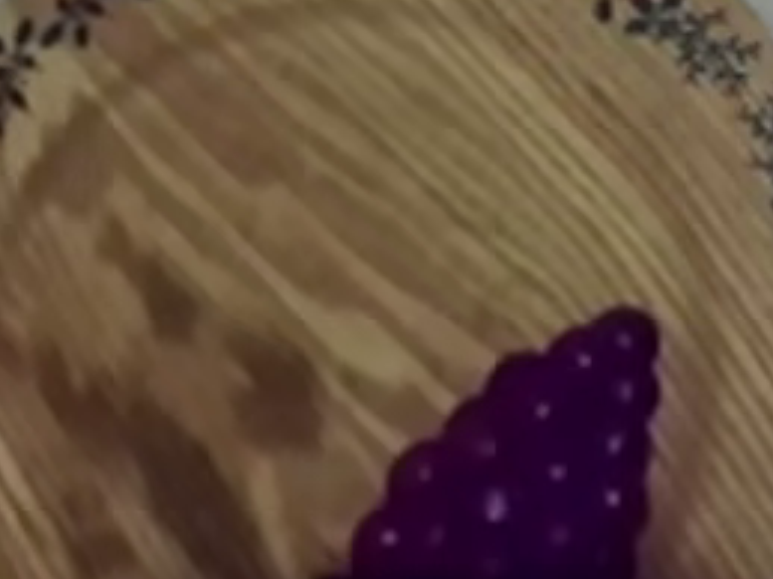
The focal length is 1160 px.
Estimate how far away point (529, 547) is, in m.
0.317
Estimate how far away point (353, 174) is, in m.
0.349
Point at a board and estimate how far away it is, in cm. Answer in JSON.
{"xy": [189, 225], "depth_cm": 35.7}
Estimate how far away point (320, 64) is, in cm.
35.6
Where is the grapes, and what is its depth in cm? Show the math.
Location: (520, 479)
Edge pixels: (440, 430), (637, 541)
Span in pixels = √((637 − 440)² + (541 − 430)²) = 226 px
Actual span ≈ 6.5 cm
Depth = focal length × actual span / span in pixels = 1160 × 6.5 / 226 = 33.4 cm
